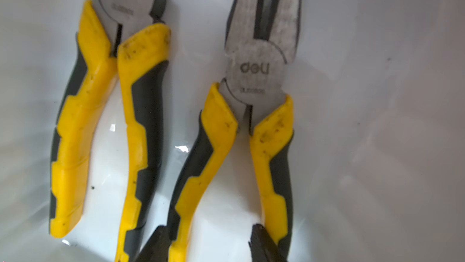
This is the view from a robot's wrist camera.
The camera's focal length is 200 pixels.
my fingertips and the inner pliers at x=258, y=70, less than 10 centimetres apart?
yes
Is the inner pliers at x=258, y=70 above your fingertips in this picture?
yes
